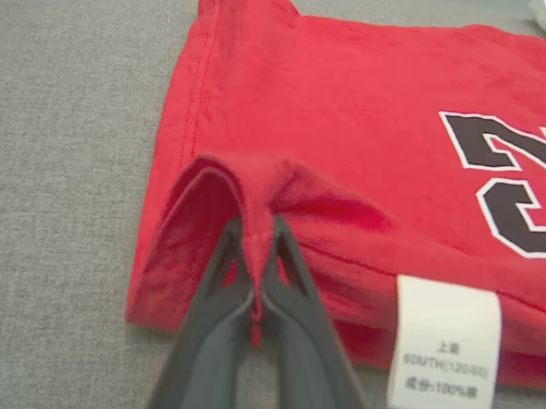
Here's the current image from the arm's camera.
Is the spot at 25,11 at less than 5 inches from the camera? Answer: No
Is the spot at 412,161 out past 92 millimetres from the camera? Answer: Yes
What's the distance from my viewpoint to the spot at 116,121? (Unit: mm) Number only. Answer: 202
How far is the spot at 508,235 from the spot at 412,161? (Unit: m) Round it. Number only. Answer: 0.05
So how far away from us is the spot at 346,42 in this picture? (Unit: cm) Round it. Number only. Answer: 28
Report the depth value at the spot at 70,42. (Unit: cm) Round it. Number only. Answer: 24
